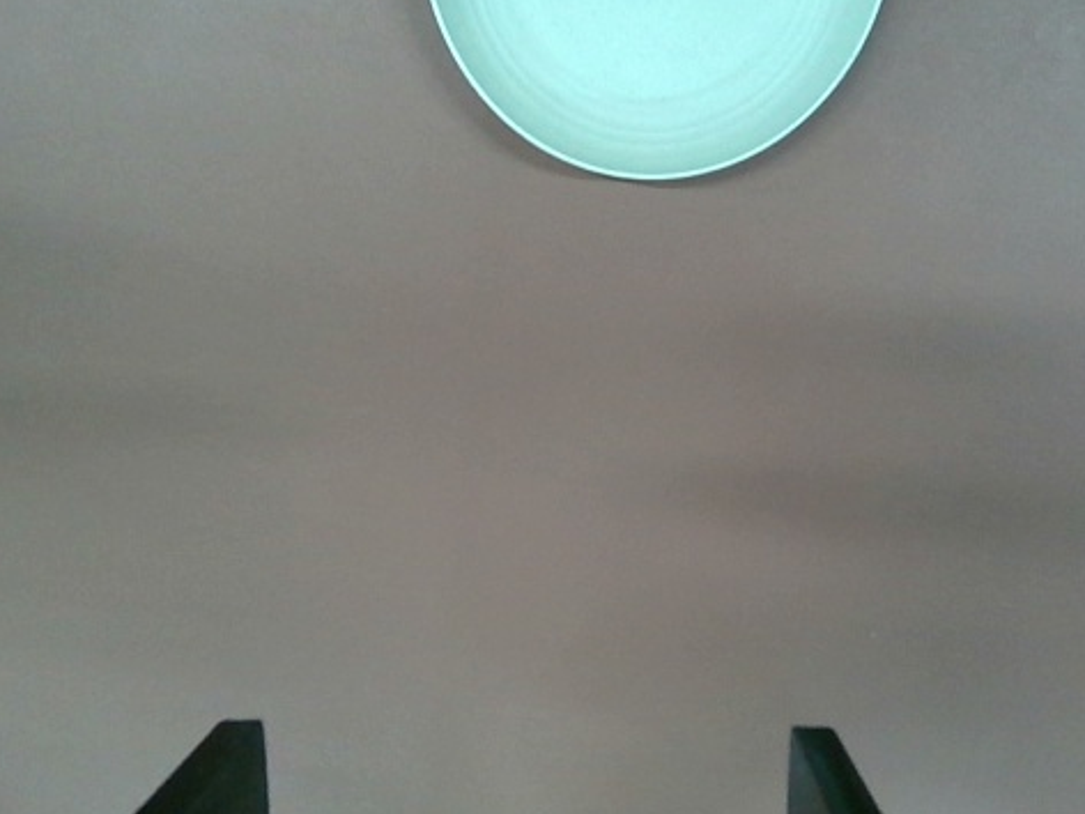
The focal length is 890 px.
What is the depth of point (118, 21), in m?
0.452
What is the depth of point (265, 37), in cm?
45.4
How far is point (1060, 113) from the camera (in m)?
0.465
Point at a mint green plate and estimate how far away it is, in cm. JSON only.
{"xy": [656, 5], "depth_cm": 44.6}
